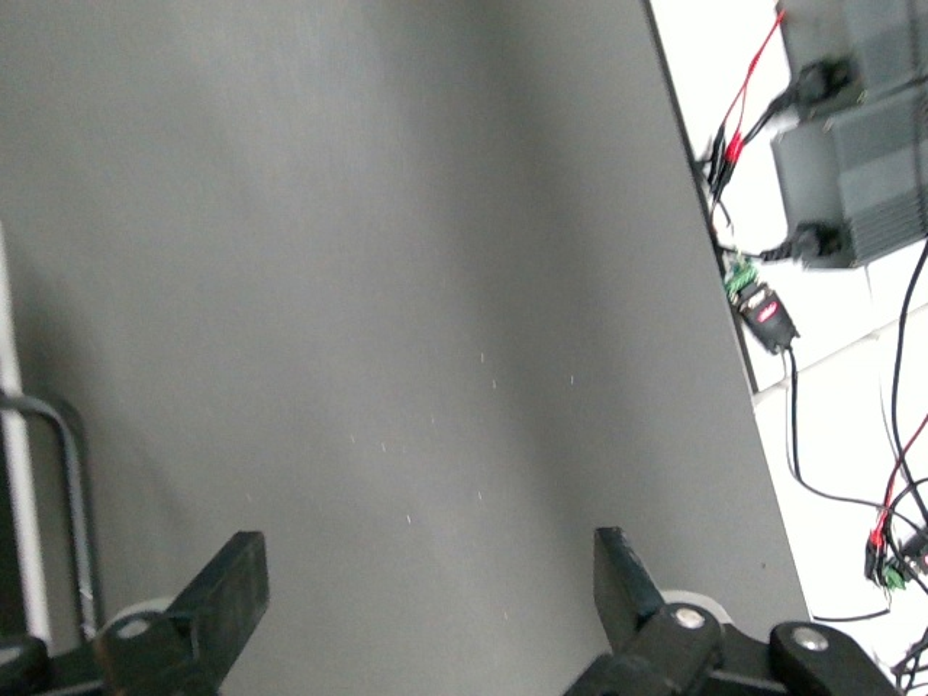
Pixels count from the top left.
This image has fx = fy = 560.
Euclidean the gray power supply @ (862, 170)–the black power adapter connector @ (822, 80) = 3 in
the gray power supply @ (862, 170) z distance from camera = 18 in
